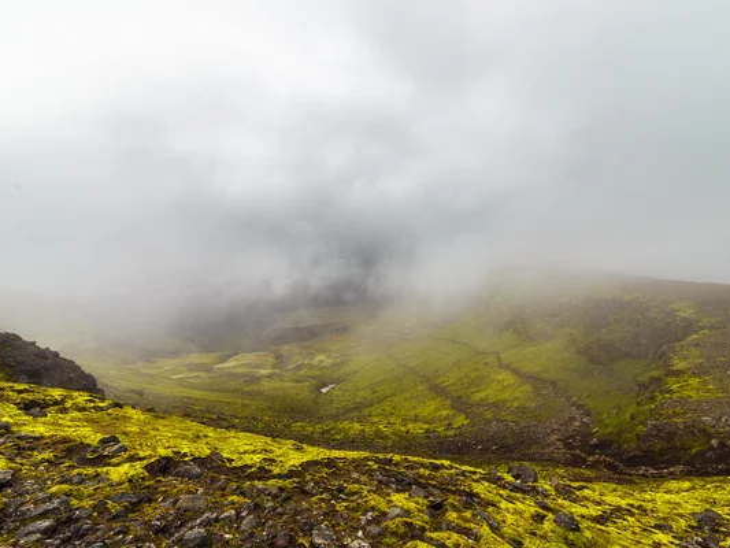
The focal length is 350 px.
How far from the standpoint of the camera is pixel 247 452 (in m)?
36.5

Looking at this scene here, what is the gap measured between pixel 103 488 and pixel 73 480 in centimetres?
222

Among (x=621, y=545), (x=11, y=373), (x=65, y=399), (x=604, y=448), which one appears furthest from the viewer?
(x=604, y=448)

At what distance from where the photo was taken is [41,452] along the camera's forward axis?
26231 mm

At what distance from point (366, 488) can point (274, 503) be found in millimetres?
7448

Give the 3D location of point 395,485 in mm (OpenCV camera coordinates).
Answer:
(2572, 17398, 29002)

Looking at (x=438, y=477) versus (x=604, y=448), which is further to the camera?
(x=604, y=448)

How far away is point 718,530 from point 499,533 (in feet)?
79.4

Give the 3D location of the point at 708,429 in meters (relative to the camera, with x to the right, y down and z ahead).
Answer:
(64.77, 29.25, 63.99)

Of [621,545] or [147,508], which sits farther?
[621,545]

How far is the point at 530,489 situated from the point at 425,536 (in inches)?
794

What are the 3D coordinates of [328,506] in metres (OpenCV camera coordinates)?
(-2.37, 15.44, 23.63)

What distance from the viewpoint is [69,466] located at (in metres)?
24.8

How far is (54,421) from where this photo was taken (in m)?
35.8

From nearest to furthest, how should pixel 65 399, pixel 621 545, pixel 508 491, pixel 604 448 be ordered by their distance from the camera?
1. pixel 621 545
2. pixel 508 491
3. pixel 65 399
4. pixel 604 448

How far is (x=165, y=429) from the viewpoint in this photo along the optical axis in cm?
4367

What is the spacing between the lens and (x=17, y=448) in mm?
26172

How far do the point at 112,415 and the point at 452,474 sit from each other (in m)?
41.2

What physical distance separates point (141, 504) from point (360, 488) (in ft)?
47.1

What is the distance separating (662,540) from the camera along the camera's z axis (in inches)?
1057

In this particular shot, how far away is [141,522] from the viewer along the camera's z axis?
1908 centimetres

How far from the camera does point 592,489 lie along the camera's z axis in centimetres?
4562

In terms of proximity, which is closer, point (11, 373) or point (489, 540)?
point (489, 540)
